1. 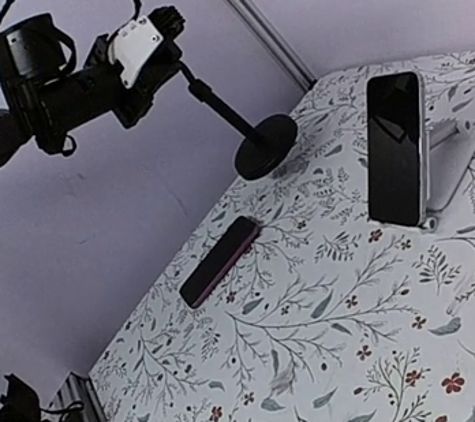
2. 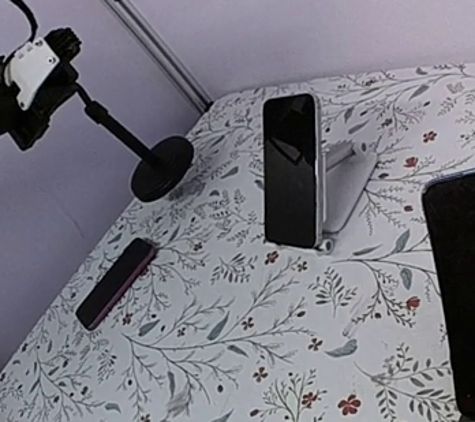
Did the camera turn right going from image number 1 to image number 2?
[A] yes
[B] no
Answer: [A]
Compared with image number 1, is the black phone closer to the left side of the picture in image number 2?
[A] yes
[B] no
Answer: [A]
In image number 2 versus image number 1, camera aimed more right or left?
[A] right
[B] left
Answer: [A]
